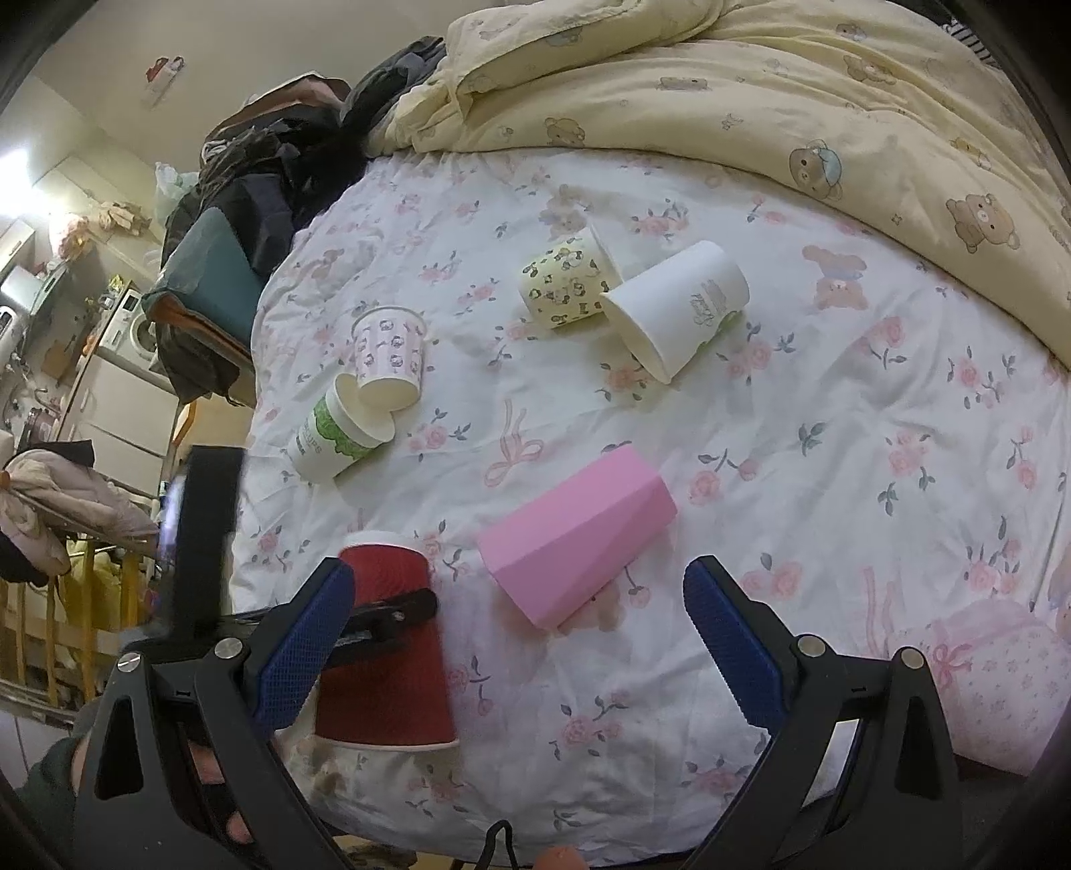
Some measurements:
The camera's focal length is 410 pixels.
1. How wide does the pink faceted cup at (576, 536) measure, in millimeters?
about 57 mm
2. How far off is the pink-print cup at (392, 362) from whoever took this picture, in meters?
about 0.315 m
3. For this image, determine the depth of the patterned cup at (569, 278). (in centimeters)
about 26.7 cm
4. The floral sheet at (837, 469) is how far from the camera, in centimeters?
about 18.2 cm
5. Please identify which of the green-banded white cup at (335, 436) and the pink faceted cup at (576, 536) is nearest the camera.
the pink faceted cup
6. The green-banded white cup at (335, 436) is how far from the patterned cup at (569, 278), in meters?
about 0.212 m
